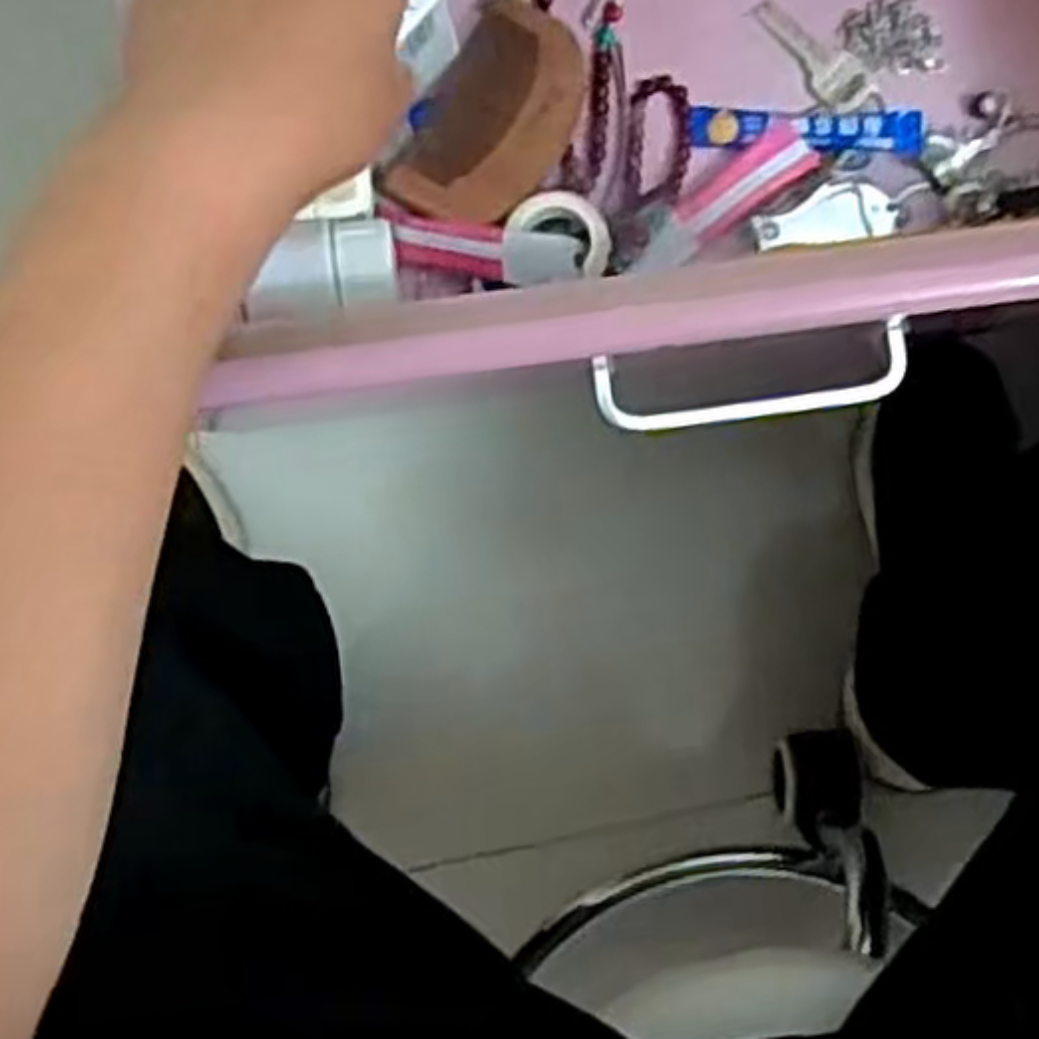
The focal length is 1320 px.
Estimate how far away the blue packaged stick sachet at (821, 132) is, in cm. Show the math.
Edges: (687, 129), (926, 135)
Physical size ≈ 8.6 cm
Apparent size = √((926 − 687)² + (135 − 129)²) = 239 px
Depth = focal length × physical size / apparent size = 1320 × 8.6 / 239 = 47.5 cm
